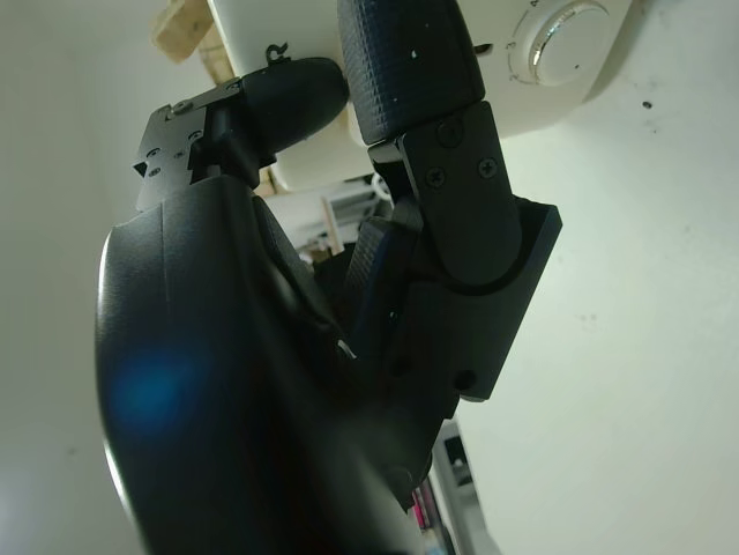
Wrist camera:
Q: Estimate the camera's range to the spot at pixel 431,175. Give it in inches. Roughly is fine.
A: 3 inches
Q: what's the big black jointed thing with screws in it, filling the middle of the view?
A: a robot hand
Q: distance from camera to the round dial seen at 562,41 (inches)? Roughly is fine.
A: 5 inches
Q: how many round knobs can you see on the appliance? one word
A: One
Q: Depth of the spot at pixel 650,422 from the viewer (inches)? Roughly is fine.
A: 8 inches
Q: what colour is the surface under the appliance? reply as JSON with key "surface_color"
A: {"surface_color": "white"}
